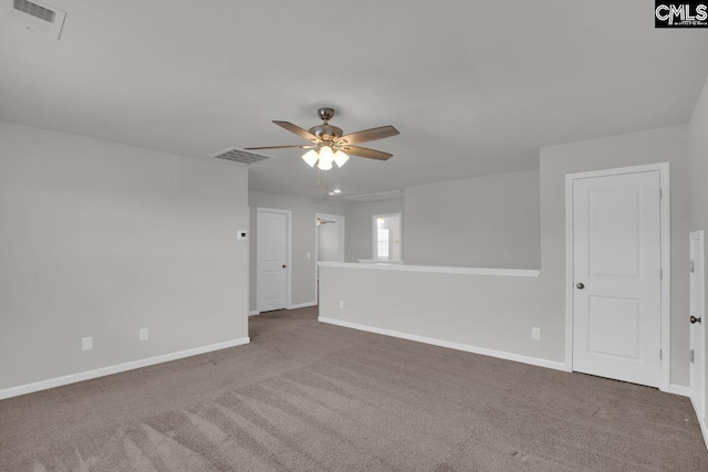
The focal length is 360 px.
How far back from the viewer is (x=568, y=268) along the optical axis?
3.73 metres

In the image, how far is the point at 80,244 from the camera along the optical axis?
3.55 m

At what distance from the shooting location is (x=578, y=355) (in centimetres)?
369

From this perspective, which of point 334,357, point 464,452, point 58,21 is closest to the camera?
point 58,21

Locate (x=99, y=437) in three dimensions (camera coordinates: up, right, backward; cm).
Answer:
(-139, -176, -250)

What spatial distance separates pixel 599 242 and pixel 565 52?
2267mm

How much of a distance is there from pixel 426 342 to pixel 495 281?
4.10 feet

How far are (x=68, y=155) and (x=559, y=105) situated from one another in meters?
4.39

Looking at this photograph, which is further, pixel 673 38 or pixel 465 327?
pixel 465 327

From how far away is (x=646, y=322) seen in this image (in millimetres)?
3326

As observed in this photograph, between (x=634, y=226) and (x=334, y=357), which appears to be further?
(x=334, y=357)

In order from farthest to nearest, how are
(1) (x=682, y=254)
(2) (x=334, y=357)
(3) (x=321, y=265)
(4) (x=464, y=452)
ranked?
1. (3) (x=321, y=265)
2. (2) (x=334, y=357)
3. (1) (x=682, y=254)
4. (4) (x=464, y=452)

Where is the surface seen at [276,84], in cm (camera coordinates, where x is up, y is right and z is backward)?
(101, -52, -241)

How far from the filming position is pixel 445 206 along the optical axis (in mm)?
6023

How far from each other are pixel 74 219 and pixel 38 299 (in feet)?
2.58

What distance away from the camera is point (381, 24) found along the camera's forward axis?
5.74 feet

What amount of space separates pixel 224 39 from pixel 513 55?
1.58 meters

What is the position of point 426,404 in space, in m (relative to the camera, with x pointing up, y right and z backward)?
(-1.39, 0.60, -3.00)

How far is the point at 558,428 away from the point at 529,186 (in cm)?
350

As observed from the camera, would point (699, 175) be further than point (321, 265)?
No

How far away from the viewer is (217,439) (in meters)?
2.45

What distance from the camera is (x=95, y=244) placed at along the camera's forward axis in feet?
12.0

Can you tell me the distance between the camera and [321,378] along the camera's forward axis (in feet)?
11.7
